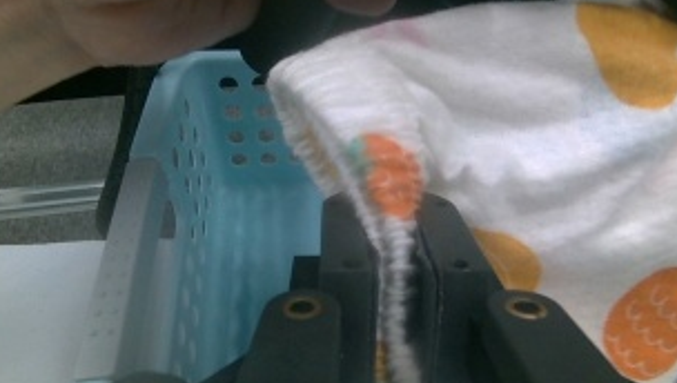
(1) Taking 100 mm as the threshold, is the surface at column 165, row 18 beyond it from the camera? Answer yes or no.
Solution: yes
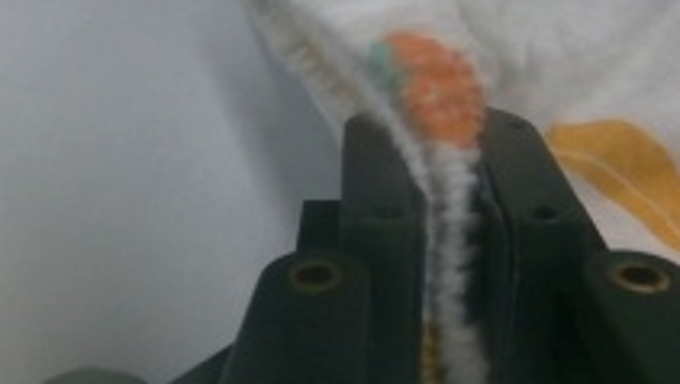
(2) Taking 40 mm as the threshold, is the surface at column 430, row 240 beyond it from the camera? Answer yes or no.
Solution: yes
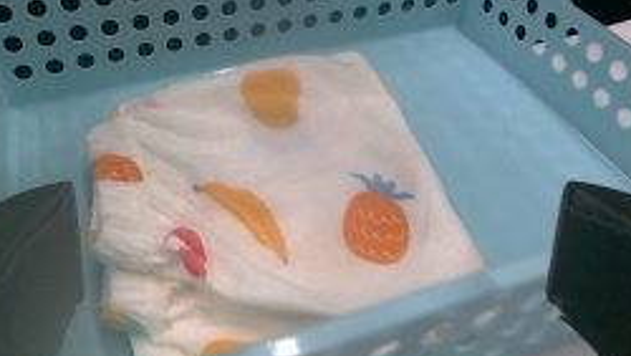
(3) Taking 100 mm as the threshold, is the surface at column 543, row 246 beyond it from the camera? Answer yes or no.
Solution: yes
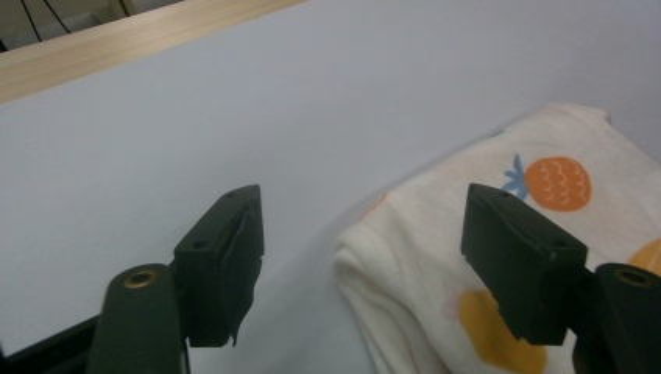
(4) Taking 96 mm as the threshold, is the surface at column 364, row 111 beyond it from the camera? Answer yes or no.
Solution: yes
